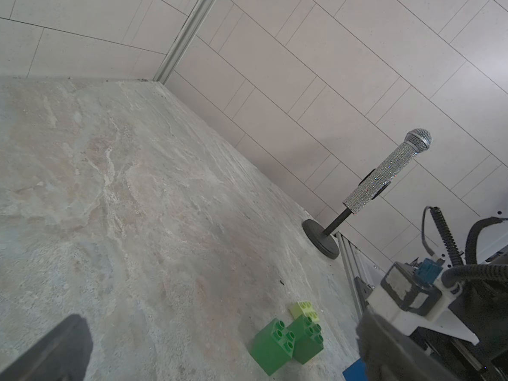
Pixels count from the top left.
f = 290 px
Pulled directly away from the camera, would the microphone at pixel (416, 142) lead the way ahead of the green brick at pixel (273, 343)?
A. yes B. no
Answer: A. yes
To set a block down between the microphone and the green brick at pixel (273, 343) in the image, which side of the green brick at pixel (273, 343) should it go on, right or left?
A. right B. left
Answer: A. right
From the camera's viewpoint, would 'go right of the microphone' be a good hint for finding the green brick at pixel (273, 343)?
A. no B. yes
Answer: A. no
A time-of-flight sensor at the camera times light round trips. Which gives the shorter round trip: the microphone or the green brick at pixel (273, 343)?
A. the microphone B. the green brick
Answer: B. the green brick
